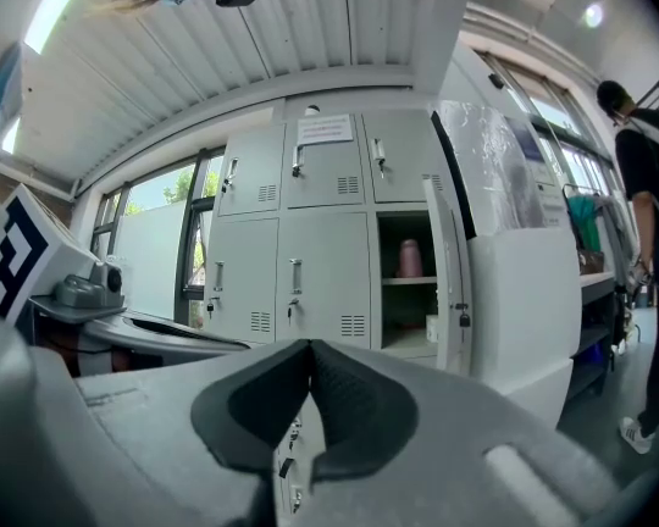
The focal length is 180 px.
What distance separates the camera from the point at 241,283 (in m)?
0.582

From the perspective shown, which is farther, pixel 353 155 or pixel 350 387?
pixel 353 155

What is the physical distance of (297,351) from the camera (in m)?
0.101

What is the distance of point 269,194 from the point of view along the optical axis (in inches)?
24.19

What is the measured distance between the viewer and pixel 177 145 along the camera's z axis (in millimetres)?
1441

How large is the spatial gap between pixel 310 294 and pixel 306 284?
0.104 ft

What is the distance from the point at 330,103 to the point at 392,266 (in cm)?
140.2

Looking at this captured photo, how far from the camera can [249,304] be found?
1.871 ft

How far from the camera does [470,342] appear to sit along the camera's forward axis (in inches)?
19.58

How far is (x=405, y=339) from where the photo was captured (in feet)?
1.971

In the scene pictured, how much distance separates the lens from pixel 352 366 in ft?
0.272

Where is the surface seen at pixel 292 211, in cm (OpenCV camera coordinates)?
(-12.5, -17.5, 59.6)

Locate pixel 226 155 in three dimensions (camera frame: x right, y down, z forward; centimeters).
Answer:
(-45.9, -48.3, 66.8)

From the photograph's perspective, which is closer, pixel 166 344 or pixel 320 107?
pixel 166 344

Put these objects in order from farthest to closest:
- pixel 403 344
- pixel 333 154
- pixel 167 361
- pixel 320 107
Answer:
pixel 320 107
pixel 333 154
pixel 403 344
pixel 167 361

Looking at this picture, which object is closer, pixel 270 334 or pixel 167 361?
pixel 167 361

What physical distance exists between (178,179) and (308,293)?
238.1 centimetres

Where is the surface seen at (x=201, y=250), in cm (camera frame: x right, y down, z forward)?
(-121.9, -10.5, 152.4)

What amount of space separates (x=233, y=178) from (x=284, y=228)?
33.7 cm

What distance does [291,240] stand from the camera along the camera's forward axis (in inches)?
22.96

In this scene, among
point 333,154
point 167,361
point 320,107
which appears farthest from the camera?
point 320,107

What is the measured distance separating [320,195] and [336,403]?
0.592 meters

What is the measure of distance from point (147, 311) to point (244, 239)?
6.739ft
